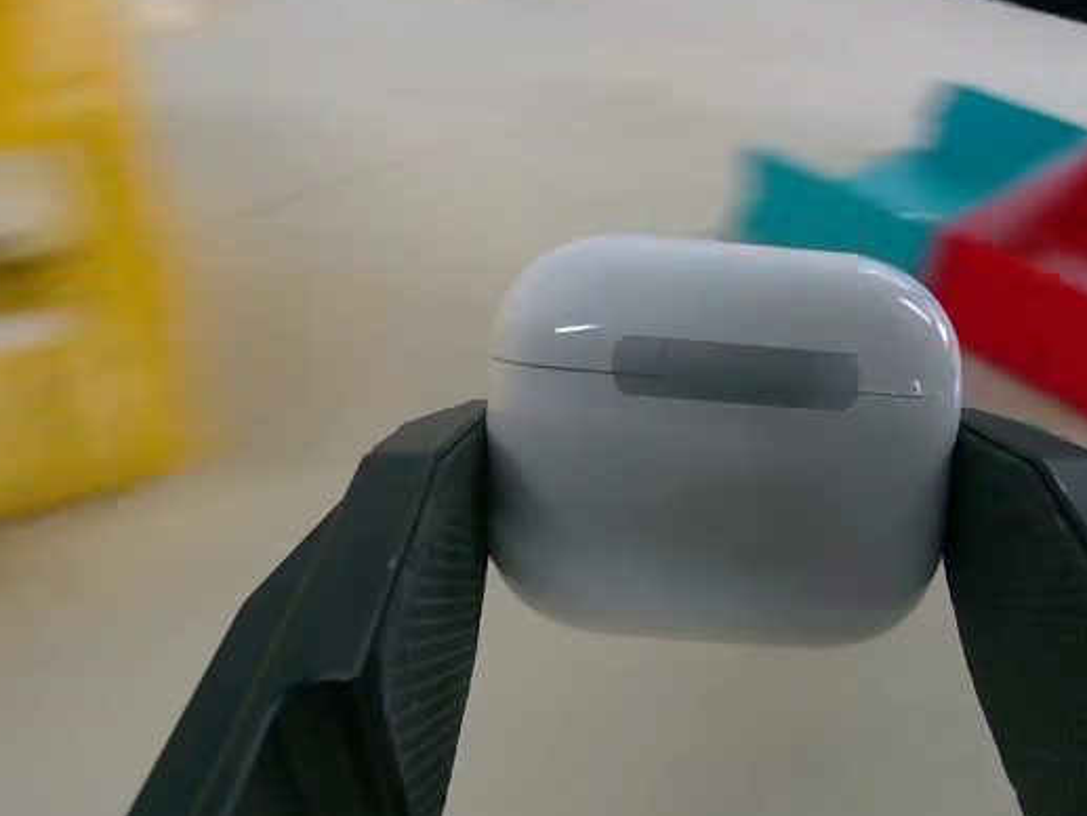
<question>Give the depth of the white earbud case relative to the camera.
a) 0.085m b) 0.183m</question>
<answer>a)</answer>
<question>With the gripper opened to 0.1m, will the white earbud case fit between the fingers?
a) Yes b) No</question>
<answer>a)</answer>
